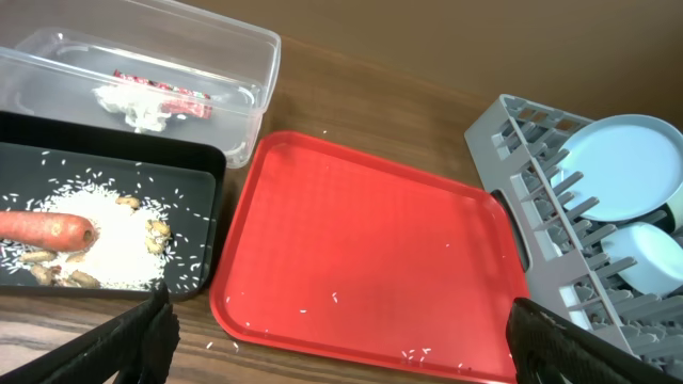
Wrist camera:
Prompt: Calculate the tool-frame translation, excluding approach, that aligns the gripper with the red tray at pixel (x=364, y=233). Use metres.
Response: 0.030 m to the right, then 0.180 m down

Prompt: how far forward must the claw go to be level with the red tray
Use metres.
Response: 0.324 m

